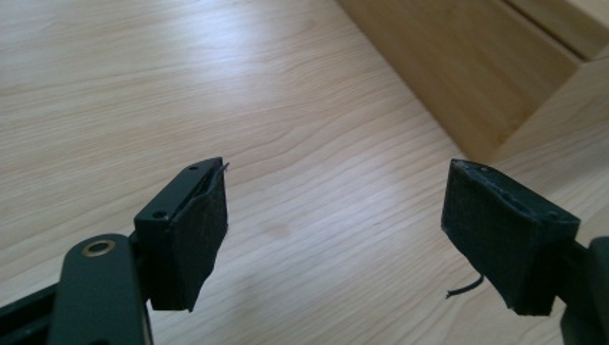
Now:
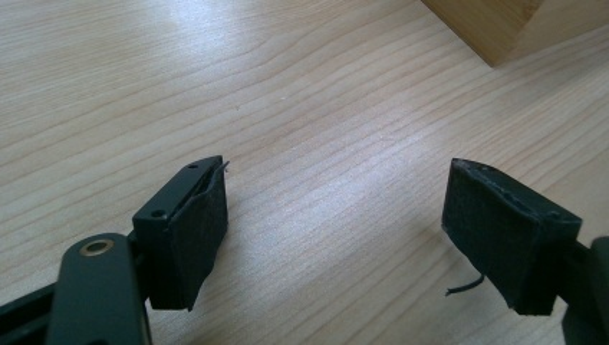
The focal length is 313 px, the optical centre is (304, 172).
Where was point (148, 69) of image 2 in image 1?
[194, 152]
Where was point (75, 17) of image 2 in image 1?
[139, 102]
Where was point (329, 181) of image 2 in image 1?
[331, 260]
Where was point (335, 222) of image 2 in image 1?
[333, 295]
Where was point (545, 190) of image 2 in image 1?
hidden
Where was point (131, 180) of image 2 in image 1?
hidden
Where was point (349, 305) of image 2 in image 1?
out of view
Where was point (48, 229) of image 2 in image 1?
hidden
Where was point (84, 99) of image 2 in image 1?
[143, 175]
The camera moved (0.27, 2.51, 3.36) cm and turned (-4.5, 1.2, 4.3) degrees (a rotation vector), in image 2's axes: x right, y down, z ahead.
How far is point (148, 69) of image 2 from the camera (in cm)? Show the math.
In image 1: (194, 152)
Lens distortion: small
Without the rotation = (194, 152) rotated by (4.5, -1.2, -4.3) degrees = (184, 136)
Parallax in y = 136 - 69 = 67 px
Pixels from centre = 136 - 172 = -36 px
Depth = (focal length · move down - pixels from centre · move ahead) / parallax = (313 · 2.51 - (-36) · 3.36) / 67 = (785.63 - (-120.96)) / 67 = 906.59 / 67 = 13.5 cm
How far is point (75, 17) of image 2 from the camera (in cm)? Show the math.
In image 1: (139, 102)
Lens distortion: small
Without the rotation = (139, 102) rotated by (4.5, -1.2, -4.3) degrees = (121, 88)
Parallax in y = 88 - 17 = 71 px
Pixels from centre = 88 - 172 = -84 px
Depth = (focal length · move down - pixels from centre · move ahead) / parallax = (313 · 2.51 - (-84) · 3.36) / 71 = (785.63 - (-282.24)) / 71 = 1067.87 / 71 = 15.0 cm
